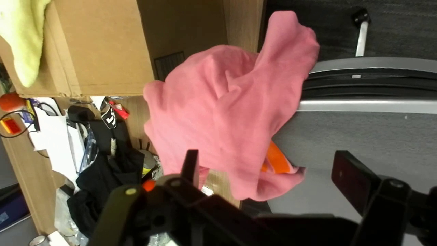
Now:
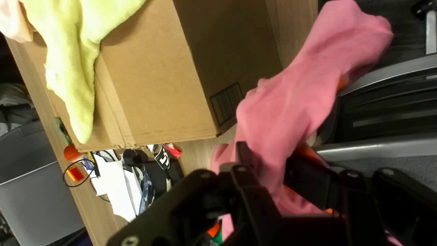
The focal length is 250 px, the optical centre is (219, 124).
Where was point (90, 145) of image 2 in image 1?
[33, 90]
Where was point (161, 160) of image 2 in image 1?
[107, 120]
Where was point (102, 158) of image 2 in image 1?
[44, 112]
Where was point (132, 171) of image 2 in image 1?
[76, 127]
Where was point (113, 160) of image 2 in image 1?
[56, 114]
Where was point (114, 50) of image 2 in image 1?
[67, 0]
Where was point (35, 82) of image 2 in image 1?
out of view
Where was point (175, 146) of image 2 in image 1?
[123, 107]
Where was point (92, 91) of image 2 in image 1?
[41, 36]
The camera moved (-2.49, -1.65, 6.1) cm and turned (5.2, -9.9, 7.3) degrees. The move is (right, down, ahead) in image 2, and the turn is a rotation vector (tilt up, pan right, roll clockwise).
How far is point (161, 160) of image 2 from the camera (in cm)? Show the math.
Same point in image 1: (107, 120)
Lens distortion: small
Without the rotation = (107, 120) rotated by (-5.2, 9.9, -7.3) degrees = (157, 153)
Disparity in y = 153 − 160 = -7 px, too small to triangulate
Depth ≈ 78.2 cm
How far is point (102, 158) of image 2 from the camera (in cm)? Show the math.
Same point in image 1: (44, 112)
Lens distortion: small
Without the rotation = (44, 112) rotated by (-5.2, 9.9, -7.3) degrees = (103, 152)
Disparity in y = 152 − 158 = -6 px, too small to triangulate
Depth ≈ 97.8 cm
